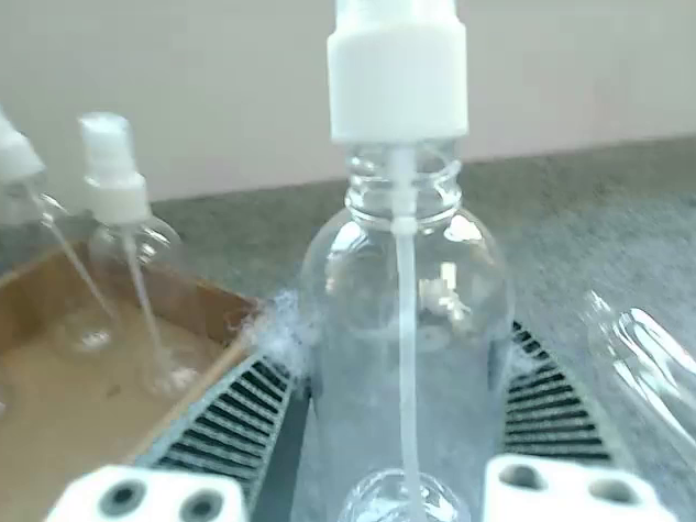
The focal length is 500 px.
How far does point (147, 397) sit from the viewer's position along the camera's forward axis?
28.1 centimetres

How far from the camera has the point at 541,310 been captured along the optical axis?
34.7 cm

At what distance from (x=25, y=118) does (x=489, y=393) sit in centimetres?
40.4

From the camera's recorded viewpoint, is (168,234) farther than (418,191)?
Yes

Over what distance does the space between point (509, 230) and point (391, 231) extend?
369 mm

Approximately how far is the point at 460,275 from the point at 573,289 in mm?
309

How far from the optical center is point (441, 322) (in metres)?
0.10

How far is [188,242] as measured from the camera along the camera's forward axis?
41.5cm

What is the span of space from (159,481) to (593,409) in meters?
0.07

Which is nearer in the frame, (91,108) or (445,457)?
(445,457)

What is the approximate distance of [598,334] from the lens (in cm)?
32.8

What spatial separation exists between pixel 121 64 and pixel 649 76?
49.0cm

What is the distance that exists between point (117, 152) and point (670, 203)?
0.49 m

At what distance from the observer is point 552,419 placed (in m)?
0.09

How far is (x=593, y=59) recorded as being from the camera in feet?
1.56

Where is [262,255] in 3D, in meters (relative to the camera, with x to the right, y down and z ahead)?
(-0.069, -0.004, 0.400)

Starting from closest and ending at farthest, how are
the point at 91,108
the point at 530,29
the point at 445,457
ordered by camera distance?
the point at 445,457, the point at 91,108, the point at 530,29

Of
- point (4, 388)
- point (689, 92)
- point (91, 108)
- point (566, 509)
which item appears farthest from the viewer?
point (689, 92)

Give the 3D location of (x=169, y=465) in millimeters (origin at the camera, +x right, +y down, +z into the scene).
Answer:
(-31, 36, 87)

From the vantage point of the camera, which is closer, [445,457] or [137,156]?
[445,457]

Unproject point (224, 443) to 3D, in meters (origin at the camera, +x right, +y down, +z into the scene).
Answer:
(-0.023, 0.034, 0.093)

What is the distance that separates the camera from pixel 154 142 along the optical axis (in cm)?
40.7

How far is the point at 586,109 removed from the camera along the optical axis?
0.50m
